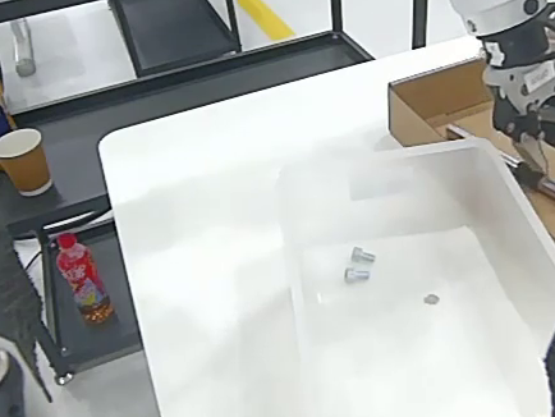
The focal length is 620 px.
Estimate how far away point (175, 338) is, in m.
0.495
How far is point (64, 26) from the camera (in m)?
2.644
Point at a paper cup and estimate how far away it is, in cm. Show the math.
Location: (26, 160)
Edge pixels: (10, 132), (28, 196)
Size in the image = √((28 - 10)² + (196 - 132)²) = 66 px
True size ≈ 11.9 cm
Distance = focal length × true size / size in the image = 620 × 11.9 / 66 = 111.8 cm
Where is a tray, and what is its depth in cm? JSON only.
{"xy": [417, 358], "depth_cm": 46.6}
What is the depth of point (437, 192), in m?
0.581
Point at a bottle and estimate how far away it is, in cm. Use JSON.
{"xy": [85, 278], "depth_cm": 118.2}
